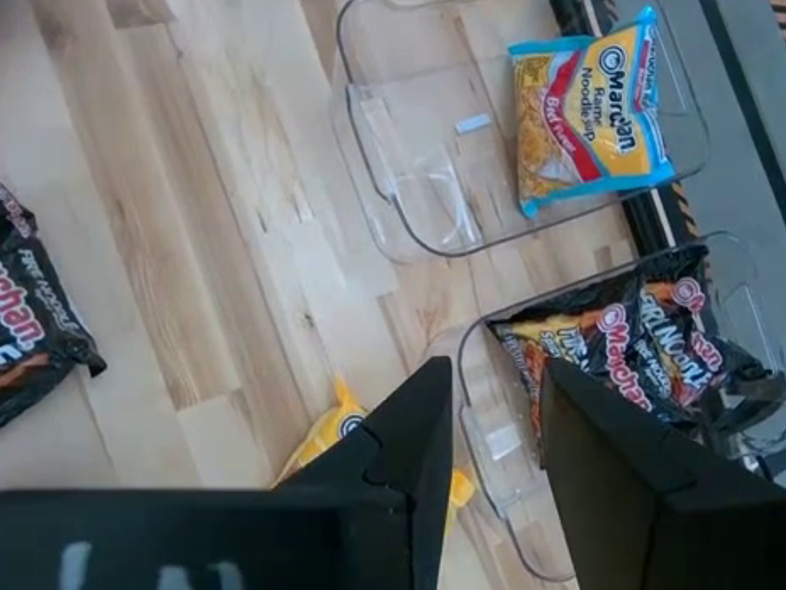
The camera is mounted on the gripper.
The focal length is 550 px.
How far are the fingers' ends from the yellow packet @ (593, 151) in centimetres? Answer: 34.8 cm
